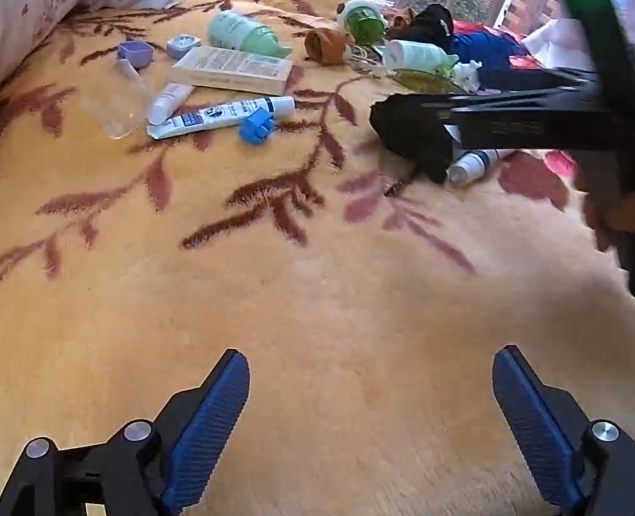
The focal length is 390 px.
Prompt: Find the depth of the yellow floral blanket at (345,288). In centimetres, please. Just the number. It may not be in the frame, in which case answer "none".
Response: 19.5

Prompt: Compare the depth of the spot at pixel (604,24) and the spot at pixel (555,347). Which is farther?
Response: spot at pixel (555,347)

